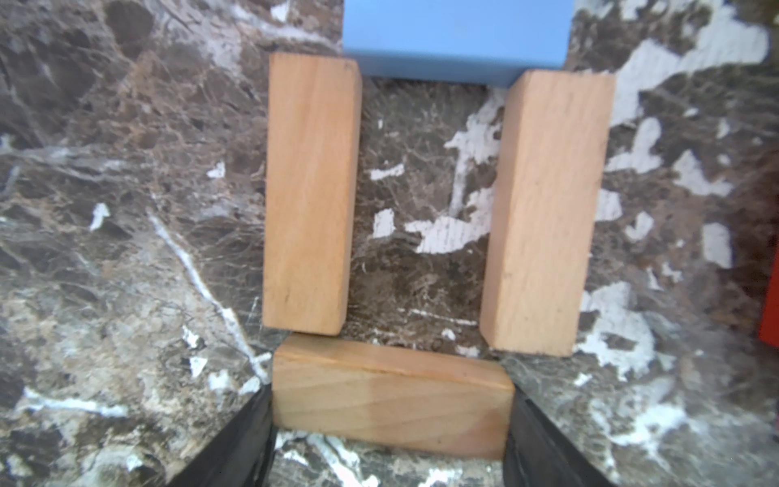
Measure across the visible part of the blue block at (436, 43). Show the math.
Real size ≈ 6.0 cm
Edges: (343, 43), (567, 43)
Apparent size = 567 - 343 = 224 px
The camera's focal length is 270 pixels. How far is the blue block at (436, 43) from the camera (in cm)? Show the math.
Depth = focal length × real size / apparent size = 270 × 6.0 / 224 = 7.2 cm
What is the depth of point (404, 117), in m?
0.090
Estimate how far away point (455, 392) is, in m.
0.084
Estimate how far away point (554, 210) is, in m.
0.078
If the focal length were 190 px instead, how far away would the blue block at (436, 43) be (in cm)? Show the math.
Depth = focal length × real size / apparent size = 190 × 6.0 / 224 = 5.1 cm
